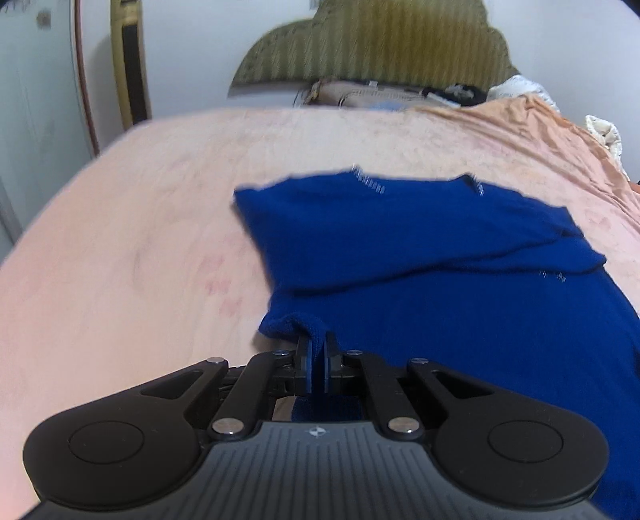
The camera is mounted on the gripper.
Compared with the surface at <325, 73>, is the pink bed cover at <120, 260> farther from the camera? Write 1 for yes and 0 for no.

0

Judging from the image, how far is the headboard at <372, 44> from the pink bed cover at <120, 260>?

approx 1538 mm

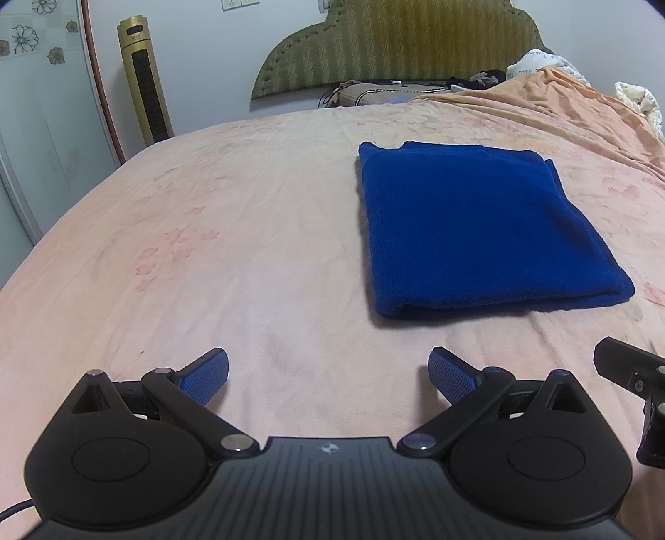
Compared with the dark blue garment at <478, 229>, is the pink bedsheet at <249, 258> farther from the camera? Write 1 for yes and 0 for no.

1

Judging from the image, how far is the gold tower fan at <146, 79> from the dark blue garment at <478, 229>?

approx 1314 mm

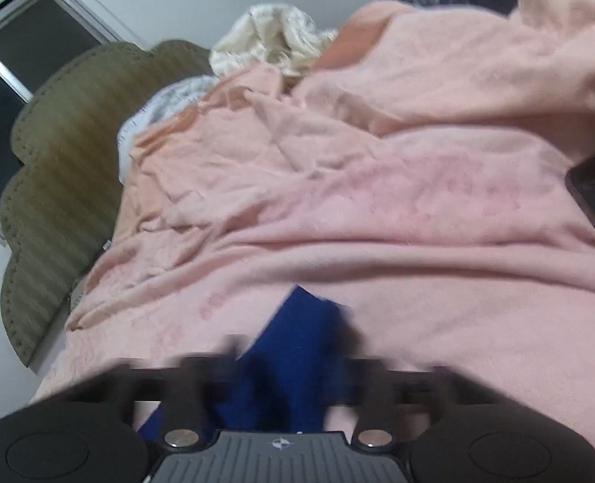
Compared with the surface at <429, 470>, is the rumpled pink blanket at <394, 199> farther from the camera? Write 1 for yes and 0 for no.

1

Judging from the image, how far is the rumpled pink blanket at <394, 199> from the surface at <71, 99>?

approx 1620 mm

